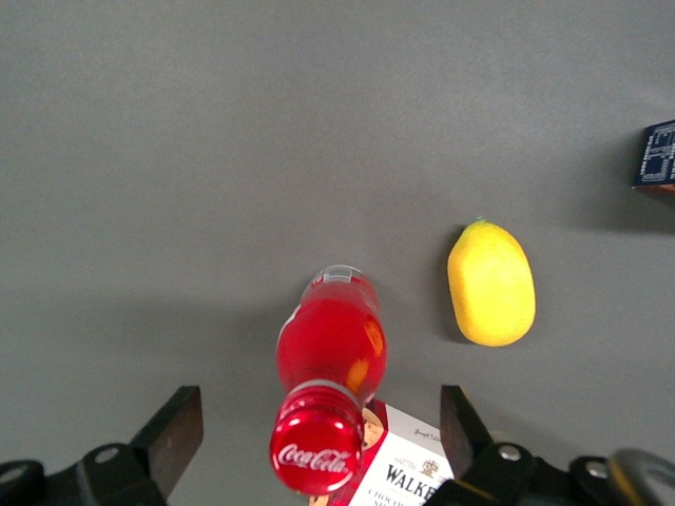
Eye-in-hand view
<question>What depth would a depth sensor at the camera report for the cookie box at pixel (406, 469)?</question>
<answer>263 mm.</answer>
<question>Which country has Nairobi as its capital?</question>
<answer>Kenya</answer>
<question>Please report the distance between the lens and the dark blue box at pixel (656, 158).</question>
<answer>256 mm.</answer>
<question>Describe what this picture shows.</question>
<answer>A red Coca-Cola bottle, a red and white Walkers box, a yellow fruit-shaped object and part of a dark blue box are on a plain grey surface, with black gripper fingers at the bottom edge.</answer>
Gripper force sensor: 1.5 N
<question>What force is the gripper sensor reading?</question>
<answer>1.5 N</answer>
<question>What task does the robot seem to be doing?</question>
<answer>Probably reaching to pick up the bottle</answer>
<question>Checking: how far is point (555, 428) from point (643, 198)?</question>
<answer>175 mm.</answer>
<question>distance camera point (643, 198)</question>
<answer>272 mm.</answer>
